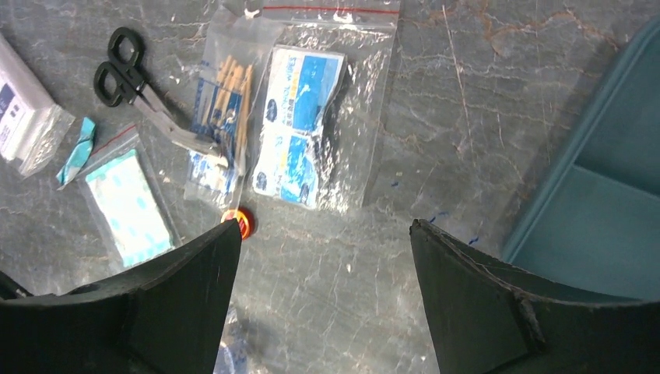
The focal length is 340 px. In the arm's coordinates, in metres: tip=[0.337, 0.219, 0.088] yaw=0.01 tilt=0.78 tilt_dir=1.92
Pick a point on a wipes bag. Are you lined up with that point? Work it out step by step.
Wipes bag: at (311, 117)
Going straight down, the gripper lands at: (362, 195)
Error right in the picture: about -0.032 m
Error up in the picture: about 0.049 m
Picture right, in the arm's axes = (cos(yaw), sin(yaw)) = (cos(0.01), sin(0.01)) = (1.000, 0.010)
Picture up, in the arm's axes = (-sin(yaw), cos(yaw)) = (-0.010, 1.000)
Move = error right * picture right + error up * picture up = -0.032 * (1.000, 0.010) + 0.049 * (-0.010, 1.000) = (-0.032, 0.049) m
Goal = tip + move = (0.337, 0.219) + (-0.032, 0.049) = (0.305, 0.268) m
Distance to move = sqrt((-0.032)^2 + 0.049^2) = 0.059 m
Lined up (within 0.02 m)? 0.059 >= 0.02, so no
